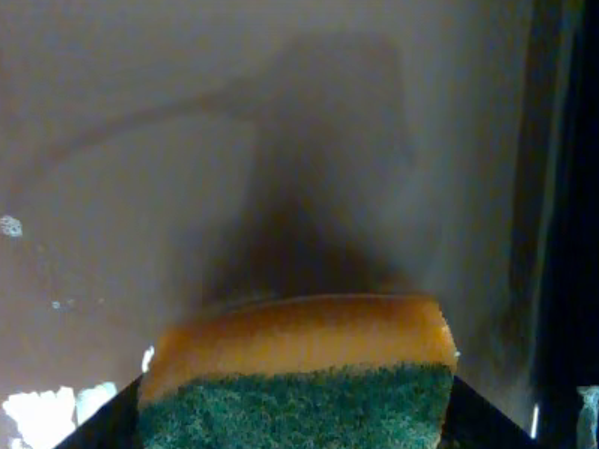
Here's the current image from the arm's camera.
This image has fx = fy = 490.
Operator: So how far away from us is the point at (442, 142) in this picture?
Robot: 9.1 centimeters
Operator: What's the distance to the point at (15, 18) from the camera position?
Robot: 8.9 centimeters
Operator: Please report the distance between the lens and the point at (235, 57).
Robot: 8.9 centimeters
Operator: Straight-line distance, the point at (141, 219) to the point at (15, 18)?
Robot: 4.3 centimeters
